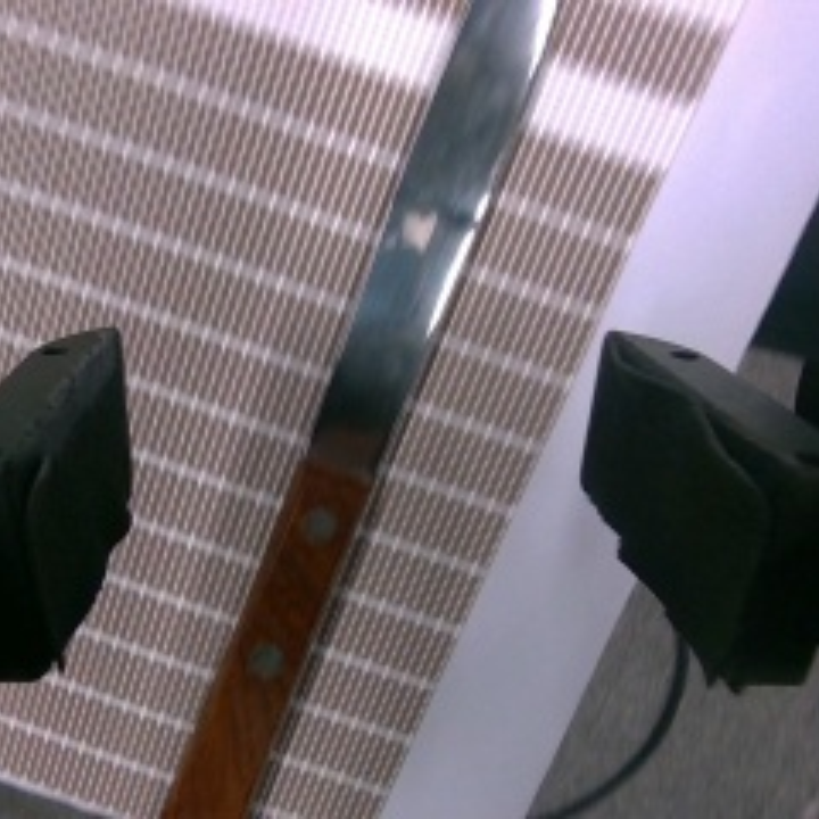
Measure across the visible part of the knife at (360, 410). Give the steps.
Actual span ≈ 1.4 cm
Opposite edges: (325, 396), (398, 425)
Apparent span = √((398 - 325)² + (425 - 396)²) = 79 px
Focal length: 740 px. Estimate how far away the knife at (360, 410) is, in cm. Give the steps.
Depth = focal length × actual span / apparent span = 740 × 1.4 / 79 = 13.1 cm
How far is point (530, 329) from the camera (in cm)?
12.5
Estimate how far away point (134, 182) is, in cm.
12.6
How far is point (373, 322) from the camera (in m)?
0.13
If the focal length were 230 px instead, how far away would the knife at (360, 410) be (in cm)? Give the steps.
Depth = focal length × actual span / apparent span = 230 × 1.4 / 79 = 4.1 cm
